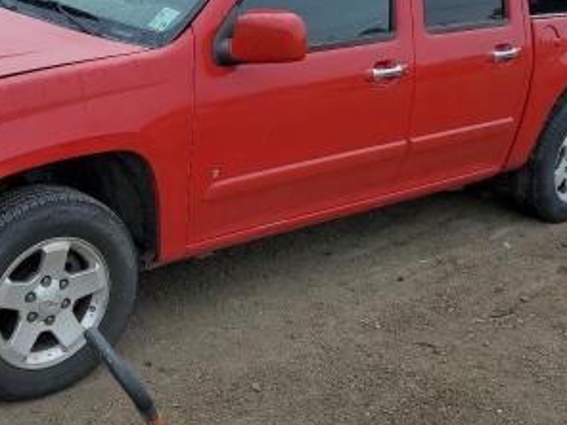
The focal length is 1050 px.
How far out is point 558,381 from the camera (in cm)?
422

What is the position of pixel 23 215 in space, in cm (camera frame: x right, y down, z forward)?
(-85, 1, 340)

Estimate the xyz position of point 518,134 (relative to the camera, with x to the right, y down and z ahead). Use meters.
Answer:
(1.19, -0.40, 5.48)

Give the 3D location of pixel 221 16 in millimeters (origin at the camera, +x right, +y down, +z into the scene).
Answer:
(-231, -732, 3878)

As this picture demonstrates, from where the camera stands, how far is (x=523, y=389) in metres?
4.13

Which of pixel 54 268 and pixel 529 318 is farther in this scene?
pixel 529 318

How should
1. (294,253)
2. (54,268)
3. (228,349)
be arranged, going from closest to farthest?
(54,268) → (228,349) → (294,253)

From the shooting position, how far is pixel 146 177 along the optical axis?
3822 mm

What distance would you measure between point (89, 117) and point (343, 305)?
167 centimetres

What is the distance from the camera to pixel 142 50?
3709 millimetres

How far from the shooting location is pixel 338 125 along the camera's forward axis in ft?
14.4

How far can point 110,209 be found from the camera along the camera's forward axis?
3790 millimetres

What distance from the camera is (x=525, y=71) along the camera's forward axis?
5299 millimetres

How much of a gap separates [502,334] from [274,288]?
994mm

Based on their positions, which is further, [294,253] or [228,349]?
[294,253]

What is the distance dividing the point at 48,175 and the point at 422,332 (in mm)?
1727

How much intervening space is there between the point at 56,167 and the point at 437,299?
1.93 meters

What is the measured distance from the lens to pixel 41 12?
4102mm

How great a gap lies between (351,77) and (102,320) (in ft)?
4.76

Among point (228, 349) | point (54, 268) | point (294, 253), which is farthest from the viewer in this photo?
point (294, 253)

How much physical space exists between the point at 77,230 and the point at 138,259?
1.68ft

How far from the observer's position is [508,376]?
166 inches
